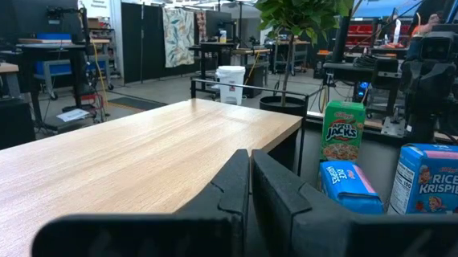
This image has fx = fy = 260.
(1) how far to strafe and how far to raise or lower to aim at the blue cereal box at pixel (x=438, y=169)
Solution: right: 0.238 m; down: 0.107 m
(2) If I'm looking through this camera, how far away is the blue cereal box at pixel (x=438, y=169)?
Solution: 0.301 m
